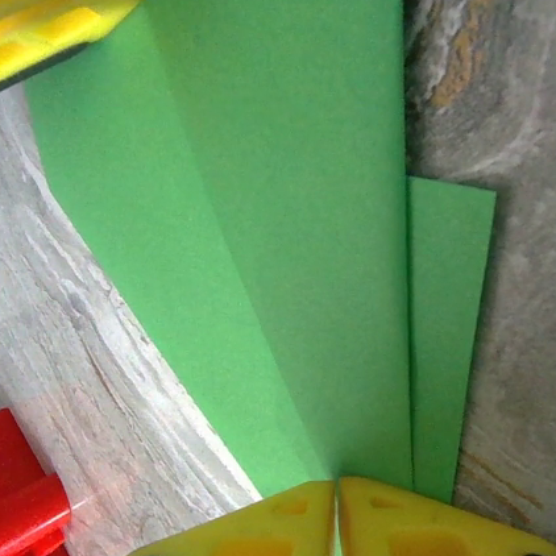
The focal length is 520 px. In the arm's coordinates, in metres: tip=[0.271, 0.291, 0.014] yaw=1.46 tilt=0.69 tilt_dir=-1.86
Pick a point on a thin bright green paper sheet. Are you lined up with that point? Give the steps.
Thin bright green paper sheet: pixel (220, 142)
Going straight down, the gripper lands at: (347, 498)
Gap right in the image: about -0.019 m
Gap up in the image: about 0.062 m
Image right, in the arm's axes = (cos(yaw), sin(yaw)) = (cos(1.46), sin(1.46)) = (0.111, 0.994)
Image up, in the arm's axes = (-sin(yaw), cos(yaw)) = (-0.994, 0.111)
Move = gap right * image right + gap up * image up = -0.019 * (0.111, 0.994) + 0.062 * (-0.994, 0.111) = (-0.064, -0.012) m
Goal = tip + move = (0.271, 0.291) + (-0.064, -0.012) = (0.207, 0.279) m
Distance to move = sqrt((-0.064)^2 + (-0.012)^2) = 0.065 m
Lined up (within 0.02 m)? 0.065 >= 0.02, so no
